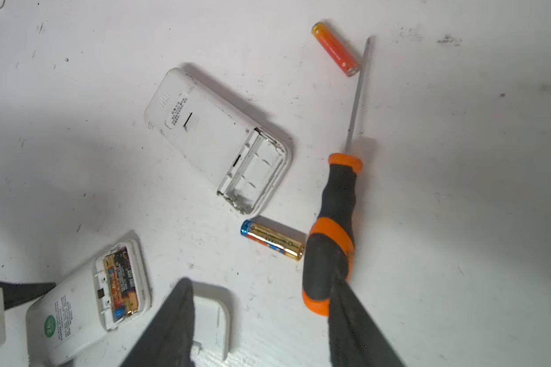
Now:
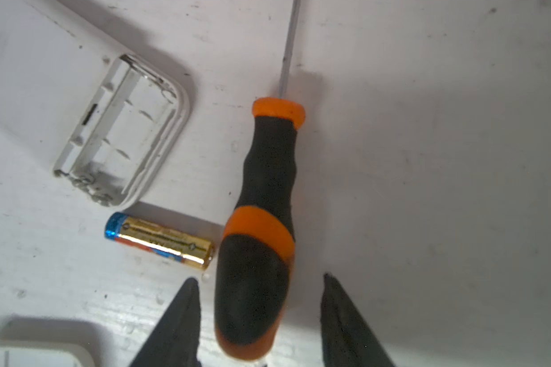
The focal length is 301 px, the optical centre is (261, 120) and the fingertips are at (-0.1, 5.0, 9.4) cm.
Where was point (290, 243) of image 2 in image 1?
[350, 243]
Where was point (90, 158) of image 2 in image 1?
[234, 187]
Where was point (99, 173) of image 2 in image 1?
[238, 196]
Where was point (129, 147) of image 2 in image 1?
[255, 181]
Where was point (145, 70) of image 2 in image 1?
[267, 135]
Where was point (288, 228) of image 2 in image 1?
[349, 235]
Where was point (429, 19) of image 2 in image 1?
[452, 102]
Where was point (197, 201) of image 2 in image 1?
[294, 217]
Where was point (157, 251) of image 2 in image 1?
[269, 245]
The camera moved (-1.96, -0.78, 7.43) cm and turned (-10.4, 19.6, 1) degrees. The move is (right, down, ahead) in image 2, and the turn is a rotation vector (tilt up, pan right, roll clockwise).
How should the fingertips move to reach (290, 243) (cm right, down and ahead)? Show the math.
Same point in image 1: (350, 243)
Lens distortion: small
With the camera's turn undone = (350, 243) rotated by (10.4, -19.6, -1) degrees = (244, 179)
Parallax in y = 179 − 243 = -64 px
Pixels from centre = 179 − 120 = 59 px
Depth = (focal length × move down − pixels from centre × move ahead) / parallax = (301 × (-0.78) − 59 × 7.43) / (-64) = (-234.78 − 438.37) / (-64) = -673.15 / (-64) = 10.5 cm
Right of the camera ≈ 1.0 cm
Down from the camera ≈ 4.0 cm
Offset = (right, down, depth) − fingertips = (1.0, 4.0, 10.5) − (-0.1, 5.0, 9.4) = (1.1, -1.0, 1.1) cm
Would the fingertips close on that exact spot? maybe
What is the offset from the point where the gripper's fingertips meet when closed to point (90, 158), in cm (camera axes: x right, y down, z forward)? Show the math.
Same point in image 1: (234, 187)
Lens distortion: small
With the camera's turn undone = (234, 187) rotated by (10.4, -19.6, -1) degrees = (125, 136)
Parallax in x = 125 − 90 = 35 px
Pixels from centre = 125 − 261 = -136 px
Depth = (focal length × move right − pixels from centre × move ahead) / parallax = (301 × (-1.96) − (-136) × 7.43) / 35 = (-589.96 − (-1010.48)) / 35 = 420.52 / 35 = 12.0 cm
Right of the camera = (x − centre x) × depth / focal length = (90 − 261) × 12.0 / 301 = -6.8 cm
Down from the camera = (y − centre y) × depth / focal length = (158 − 120) × 12.0 / 301 = 1.5 cm
Offset = (right, down, depth) − fingertips = (-6.8, 1.5, 12.0) − (-0.1, 5.0, 9.4) = (-6.7, -3.5, 2.6) cm
Would the fingertips close on that exact spot? no
